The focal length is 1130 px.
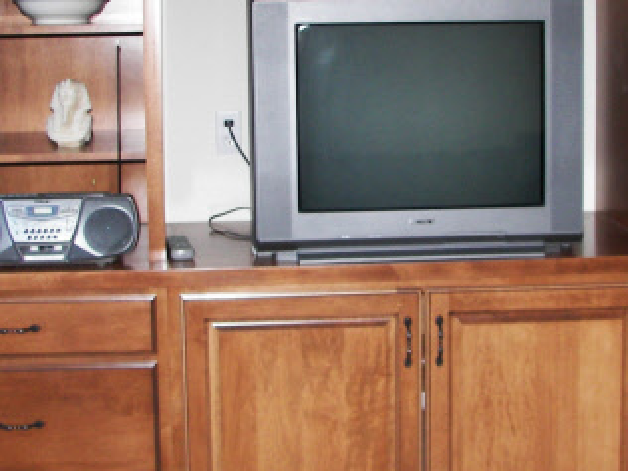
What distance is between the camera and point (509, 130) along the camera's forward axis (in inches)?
101

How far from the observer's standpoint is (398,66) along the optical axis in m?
2.51

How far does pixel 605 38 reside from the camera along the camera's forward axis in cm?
283

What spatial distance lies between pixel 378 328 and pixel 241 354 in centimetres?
31

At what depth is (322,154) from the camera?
254 cm

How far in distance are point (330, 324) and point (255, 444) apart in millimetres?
316

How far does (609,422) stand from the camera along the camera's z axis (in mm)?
2583

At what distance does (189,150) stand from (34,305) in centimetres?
63

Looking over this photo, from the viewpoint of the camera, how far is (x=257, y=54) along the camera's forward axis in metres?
2.46

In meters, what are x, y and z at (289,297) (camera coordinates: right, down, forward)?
(-0.05, 0.13, 2.49)

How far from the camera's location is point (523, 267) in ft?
8.19

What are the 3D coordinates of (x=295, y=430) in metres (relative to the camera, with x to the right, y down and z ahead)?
(-0.04, 0.43, 2.54)

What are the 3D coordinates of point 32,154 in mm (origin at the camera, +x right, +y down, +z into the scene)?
(-631, -185, 2552)

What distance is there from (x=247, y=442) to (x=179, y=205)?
27.4 inches

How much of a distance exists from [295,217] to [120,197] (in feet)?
1.27

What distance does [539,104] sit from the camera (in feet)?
8.37

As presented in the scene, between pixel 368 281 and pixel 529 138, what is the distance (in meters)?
0.50

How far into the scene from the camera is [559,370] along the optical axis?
8.37 feet
